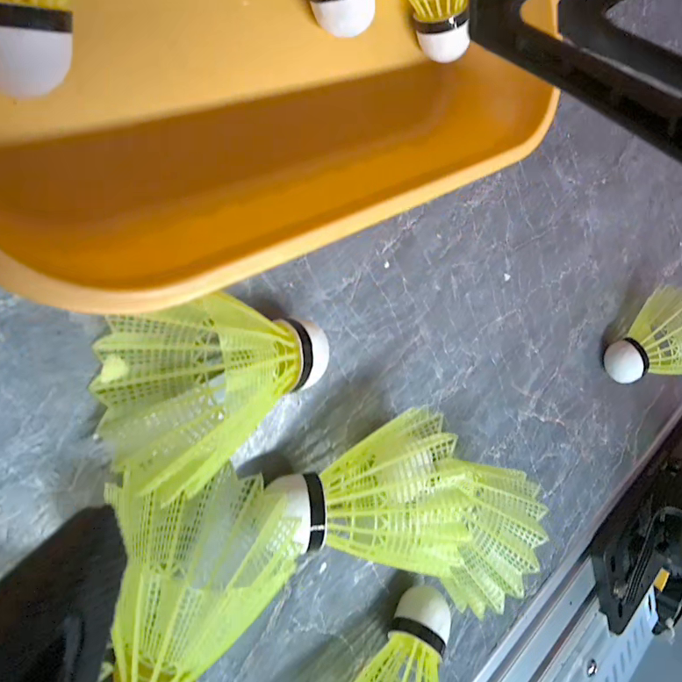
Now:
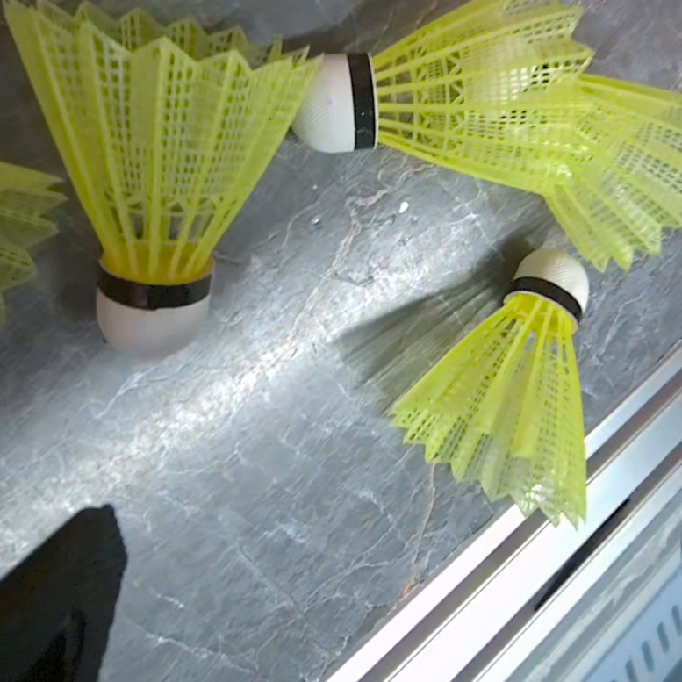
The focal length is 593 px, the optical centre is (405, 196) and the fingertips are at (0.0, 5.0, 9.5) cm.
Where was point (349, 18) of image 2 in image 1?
[303, 429]
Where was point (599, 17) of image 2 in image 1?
[468, 390]
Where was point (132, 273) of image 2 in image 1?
out of view
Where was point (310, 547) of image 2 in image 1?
out of view
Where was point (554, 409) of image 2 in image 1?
out of view
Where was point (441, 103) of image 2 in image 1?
[370, 508]
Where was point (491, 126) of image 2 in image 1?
[404, 524]
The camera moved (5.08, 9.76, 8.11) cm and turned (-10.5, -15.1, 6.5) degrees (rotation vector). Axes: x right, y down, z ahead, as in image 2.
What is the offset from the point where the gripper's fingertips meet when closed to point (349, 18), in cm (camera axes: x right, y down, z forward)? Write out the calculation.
Same point in image 1: (303, 429)
Lens distortion: small, but non-square pixels can throw off triangulation
Depth by eye ≈ 18.5 cm
Right of the camera ≈ -1.7 cm
Down from the camera ≈ -5.2 cm
From the fingertips = (right, down, depth) - fingertips = (-1.7, -5.2, 18.5) - (0.0, 5.0, 9.5) = (-1.7, -10.2, 9.0) cm
Is that point where the fingertips would close? no
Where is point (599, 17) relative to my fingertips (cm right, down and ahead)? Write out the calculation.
Same point in image 1: (468, 390)
Lens distortion: small, but non-square pixels can throw off triangulation
Depth by eye ≈ 23.6 cm
Right of the camera ≈ 7.8 cm
Down from the camera ≈ -6.7 cm
From the fingertips = (right, down, depth) - fingertips = (7.8, -6.7, 23.6) - (0.0, 5.0, 9.5) = (7.8, -11.7, 14.1) cm
Is that point where the fingertips would close? no
